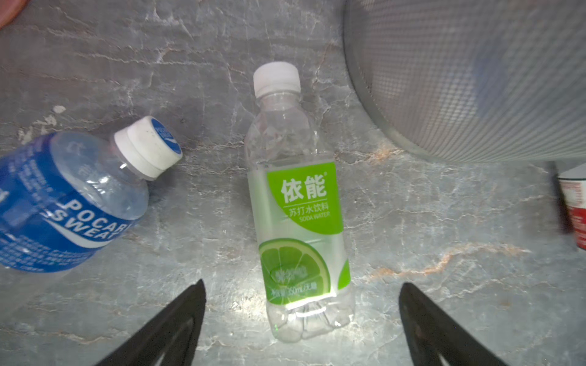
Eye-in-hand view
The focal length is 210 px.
- If the robot's leftward approach in the camera view was meant to end in line with the blue-labelled bottle at (74, 192), which error did it make, overshot or stopped short?
(A) stopped short (B) overshot
- (A) stopped short
- If paper is unrolled rightward across the image from beyond both, which of the blue-labelled bottle at (74, 192) or the lime-labelled bottle at (290, 155) vanishes under it second?
(A) the lime-labelled bottle (B) the blue-labelled bottle
- (A) the lime-labelled bottle
